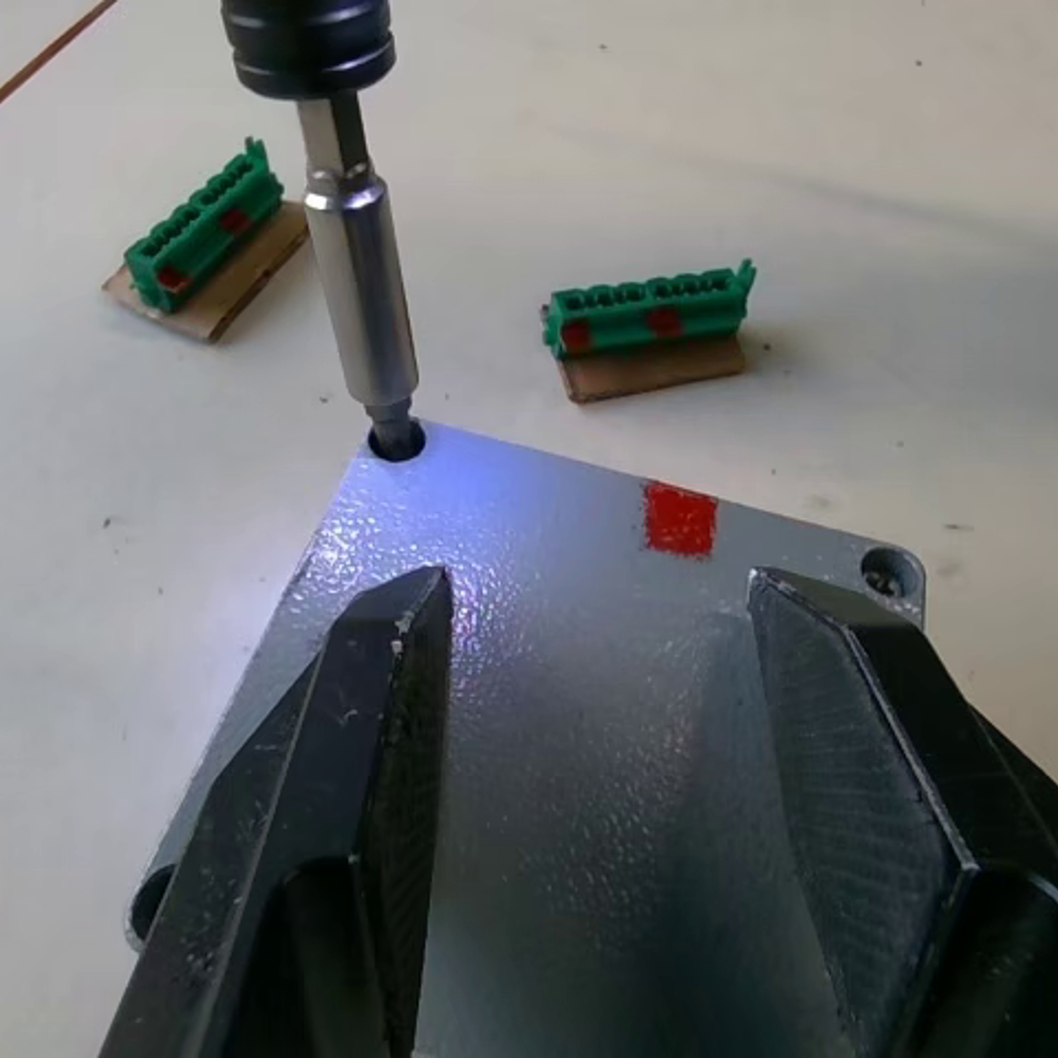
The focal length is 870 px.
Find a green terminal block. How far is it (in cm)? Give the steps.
Pixel: (170, 263)
Opposite edges: (184, 203), (229, 252)
Size in the image = sqrt((229 - 184)^2 + (252 - 203)^2) = 67 px
Real size: about 1.4 cm
Depth = focal length * real size / size in the image = 870 * 1.4 / 67 = 18.2 cm
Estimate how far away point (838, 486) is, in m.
0.189
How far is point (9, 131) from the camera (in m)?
0.235
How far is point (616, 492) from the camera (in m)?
0.114
